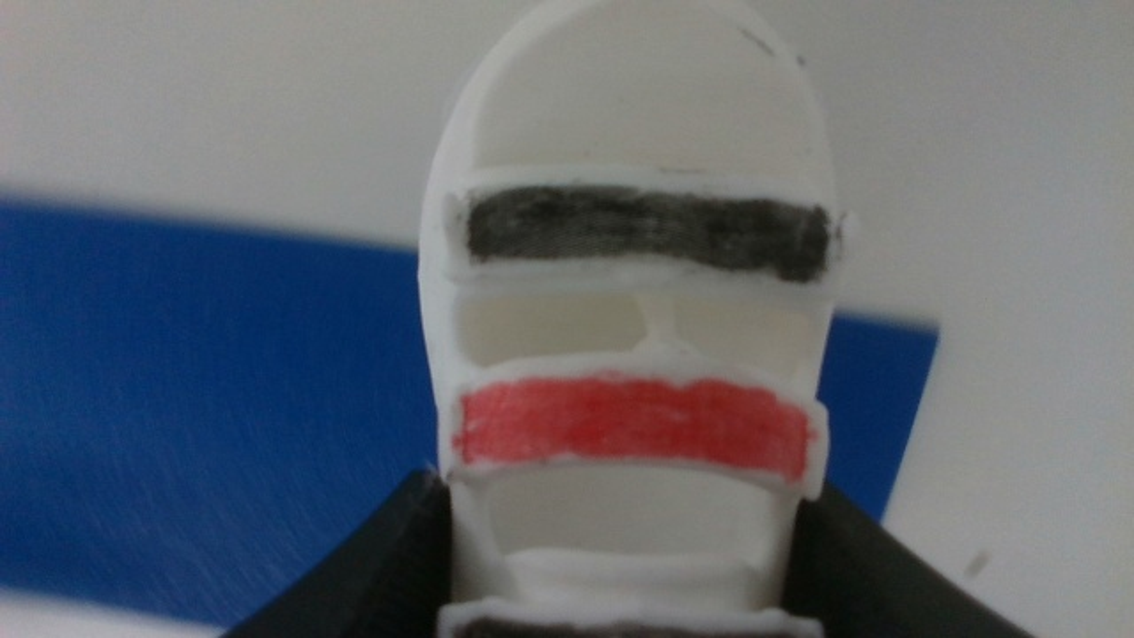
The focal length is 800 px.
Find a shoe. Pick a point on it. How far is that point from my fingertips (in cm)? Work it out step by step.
Where the fingertips would meet: at (604, 539), depth ≈ 11.9 cm
Shoe: at (631, 282), depth ≈ 8.7 cm
Forward = object depth − fingertip depth = 8.7 − 11.9 = -3.2 cm
Right of the fingertips ≈ 0.1 cm
Down from the fingertips ≈ -3.6 cm
Total distance = √(forward² + right² + down²) = √((-3.2)² + 0.1² + (-3.6)²) = 4.8 cm
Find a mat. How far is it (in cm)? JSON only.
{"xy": [195, 408], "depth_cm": 16.7}
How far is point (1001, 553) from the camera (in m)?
0.172
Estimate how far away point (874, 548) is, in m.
0.094
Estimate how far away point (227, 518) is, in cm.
17.3
